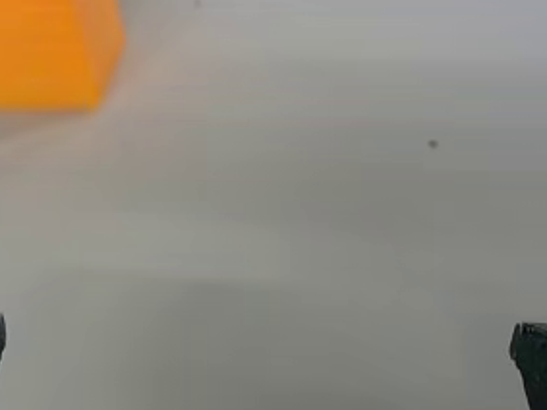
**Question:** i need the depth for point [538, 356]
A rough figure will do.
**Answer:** About 10 cm.

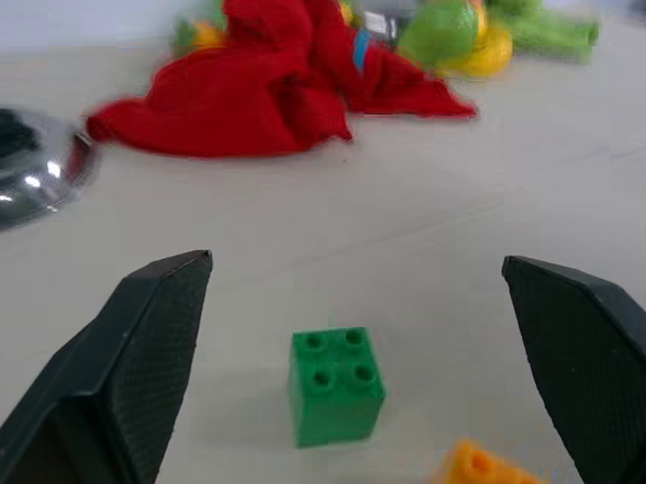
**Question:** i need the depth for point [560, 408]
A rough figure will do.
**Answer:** About 8 cm.

